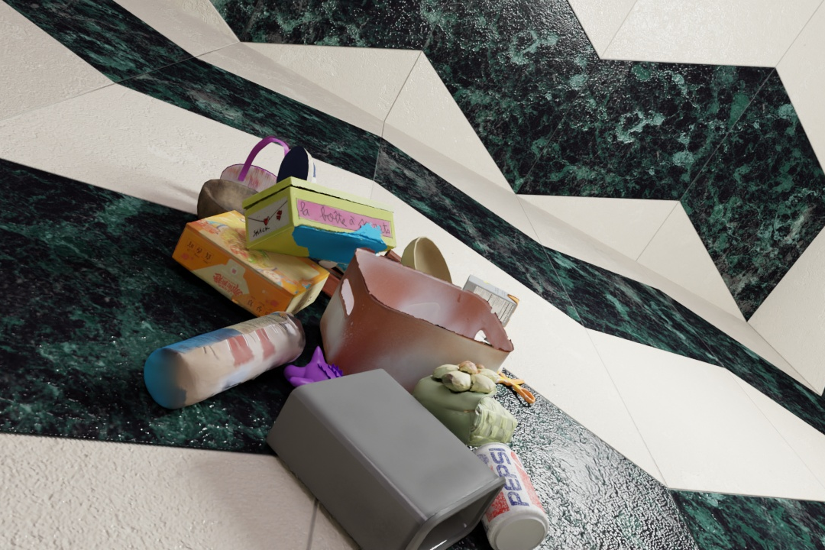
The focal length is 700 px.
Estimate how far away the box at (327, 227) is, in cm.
109.9
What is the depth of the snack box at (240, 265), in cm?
109.4
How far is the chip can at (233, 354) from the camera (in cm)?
87.8
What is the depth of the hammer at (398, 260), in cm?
138.6
